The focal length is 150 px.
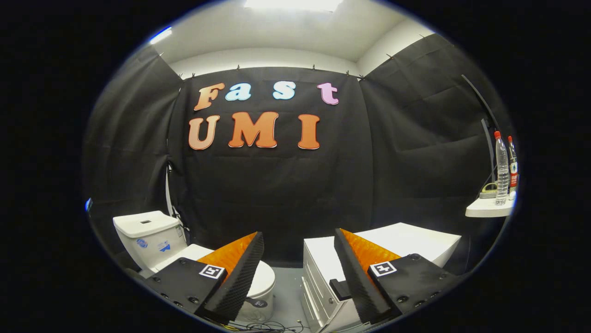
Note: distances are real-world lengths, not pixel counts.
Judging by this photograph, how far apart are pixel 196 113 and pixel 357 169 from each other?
1.608m

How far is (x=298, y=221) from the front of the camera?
1.178 m

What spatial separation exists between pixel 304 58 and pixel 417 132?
1.476 m

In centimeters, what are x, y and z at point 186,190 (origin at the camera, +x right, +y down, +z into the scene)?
(-112.7, 20.6, 118.5)

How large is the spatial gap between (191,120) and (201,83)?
57.0 cm

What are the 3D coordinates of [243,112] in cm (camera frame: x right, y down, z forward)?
(-48.9, -59.1, 113.3)

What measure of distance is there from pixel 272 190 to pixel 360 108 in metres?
1.133

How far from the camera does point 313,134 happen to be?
1.165 m

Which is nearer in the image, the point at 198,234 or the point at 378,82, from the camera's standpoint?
the point at 378,82

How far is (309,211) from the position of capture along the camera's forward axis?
3.872 feet

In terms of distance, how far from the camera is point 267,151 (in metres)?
1.145

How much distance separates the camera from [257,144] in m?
1.138

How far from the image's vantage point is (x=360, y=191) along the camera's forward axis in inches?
47.23

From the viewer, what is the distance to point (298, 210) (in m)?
1.175

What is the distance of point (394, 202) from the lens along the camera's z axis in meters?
1.024
